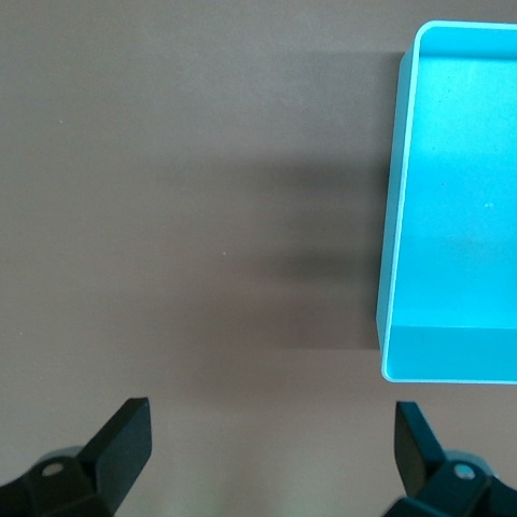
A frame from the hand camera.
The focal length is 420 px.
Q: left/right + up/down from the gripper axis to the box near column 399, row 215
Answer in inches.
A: 3.7in right and 2.9in up
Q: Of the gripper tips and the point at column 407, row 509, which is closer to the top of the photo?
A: the gripper tips
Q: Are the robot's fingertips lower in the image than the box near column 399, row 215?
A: yes
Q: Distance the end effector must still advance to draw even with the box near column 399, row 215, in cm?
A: 20.6cm
